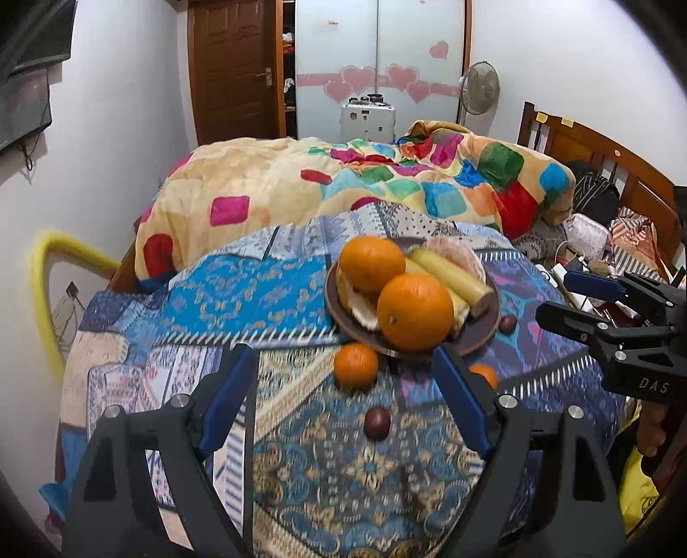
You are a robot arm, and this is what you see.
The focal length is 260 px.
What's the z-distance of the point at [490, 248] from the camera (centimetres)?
35.9 centimetres
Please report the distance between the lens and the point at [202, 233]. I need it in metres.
0.520 metres
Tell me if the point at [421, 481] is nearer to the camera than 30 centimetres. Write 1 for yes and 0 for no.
1
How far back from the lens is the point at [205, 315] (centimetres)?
27.3 centimetres
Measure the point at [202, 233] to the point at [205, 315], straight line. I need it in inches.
12.8 inches
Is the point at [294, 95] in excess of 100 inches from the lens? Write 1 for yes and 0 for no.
0
